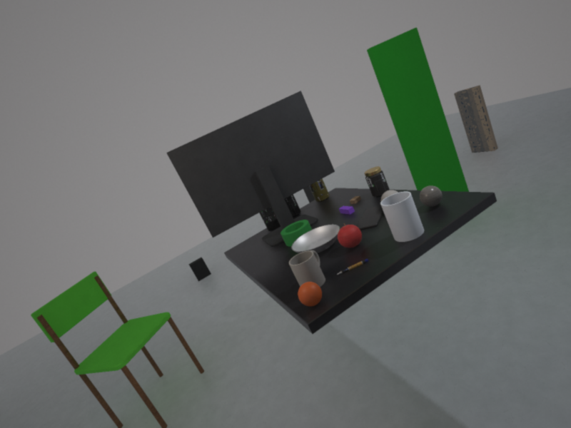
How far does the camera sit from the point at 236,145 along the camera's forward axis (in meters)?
1.318

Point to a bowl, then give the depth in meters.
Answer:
[317, 239], 1.187 meters

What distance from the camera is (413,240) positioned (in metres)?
0.910

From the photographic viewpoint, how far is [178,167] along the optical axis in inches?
49.60

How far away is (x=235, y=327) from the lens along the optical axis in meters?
2.562

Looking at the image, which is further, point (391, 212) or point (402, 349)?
point (402, 349)

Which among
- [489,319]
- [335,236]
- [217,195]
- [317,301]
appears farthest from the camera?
[489,319]

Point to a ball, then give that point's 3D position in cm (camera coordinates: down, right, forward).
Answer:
[430,196], at (-5.1, 42.2, 101.4)

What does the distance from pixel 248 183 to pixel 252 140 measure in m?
0.167

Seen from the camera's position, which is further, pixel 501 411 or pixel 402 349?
pixel 402 349

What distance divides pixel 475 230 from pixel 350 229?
1.744 m

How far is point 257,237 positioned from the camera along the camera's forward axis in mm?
1549

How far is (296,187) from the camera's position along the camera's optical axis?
1.417 meters

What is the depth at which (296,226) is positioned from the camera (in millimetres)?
1324

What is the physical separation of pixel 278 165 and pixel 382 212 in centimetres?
45.3

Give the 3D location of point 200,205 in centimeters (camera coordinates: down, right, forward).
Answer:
(-3.1, -31.5, 130.1)

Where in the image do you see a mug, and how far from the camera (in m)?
(402, 216), 0.896 m

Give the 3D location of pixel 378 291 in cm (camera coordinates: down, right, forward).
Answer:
(48.7, 58.5, 219.1)

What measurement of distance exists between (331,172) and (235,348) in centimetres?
145.2

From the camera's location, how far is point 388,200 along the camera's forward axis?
3.157 feet
